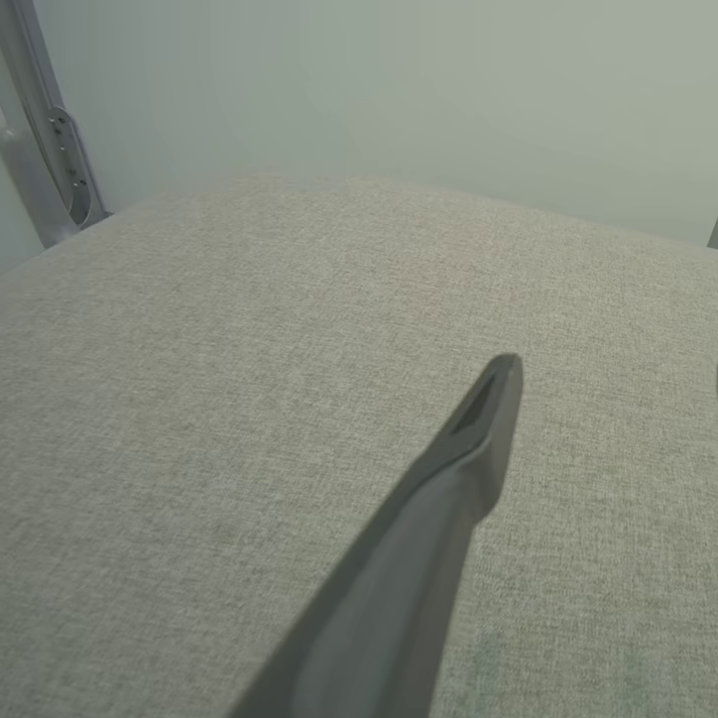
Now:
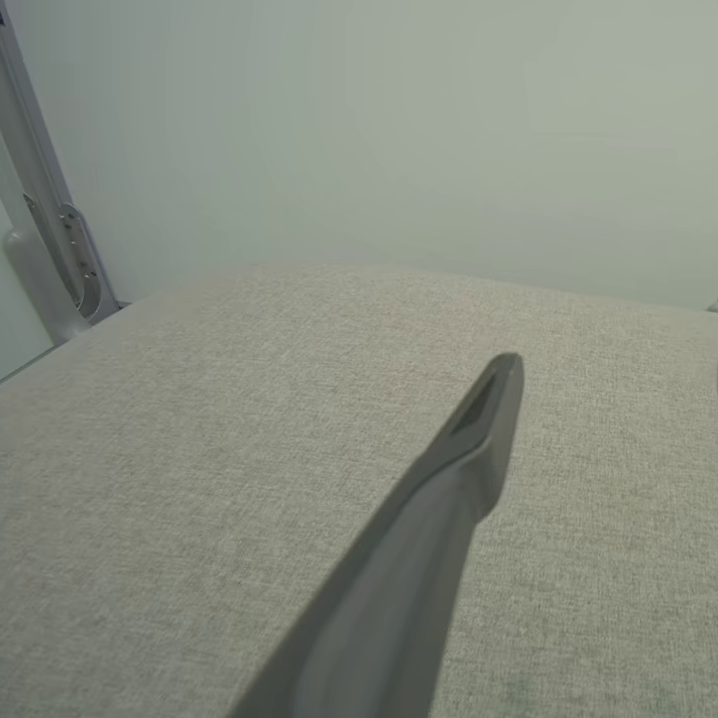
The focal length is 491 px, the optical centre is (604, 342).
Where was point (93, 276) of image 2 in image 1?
[82, 185]
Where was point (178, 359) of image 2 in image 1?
[222, 235]
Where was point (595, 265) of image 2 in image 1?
[592, 205]
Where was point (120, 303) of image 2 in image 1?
[107, 212]
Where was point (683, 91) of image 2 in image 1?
[690, 36]
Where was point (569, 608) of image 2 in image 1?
[591, 440]
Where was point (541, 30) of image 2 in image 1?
out of view
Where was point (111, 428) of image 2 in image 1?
[169, 284]
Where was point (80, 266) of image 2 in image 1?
[69, 172]
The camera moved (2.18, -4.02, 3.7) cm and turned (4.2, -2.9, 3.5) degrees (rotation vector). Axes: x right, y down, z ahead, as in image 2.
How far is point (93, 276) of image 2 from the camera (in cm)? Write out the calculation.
Match in image 1: (82, 185)
Lens distortion: too large to triangulate
Estimated depth ≈ 74.4 cm
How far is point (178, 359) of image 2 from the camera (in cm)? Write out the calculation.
Match in image 1: (222, 235)
Lens distortion: too large to triangulate
Estimated depth ≈ 27.4 cm
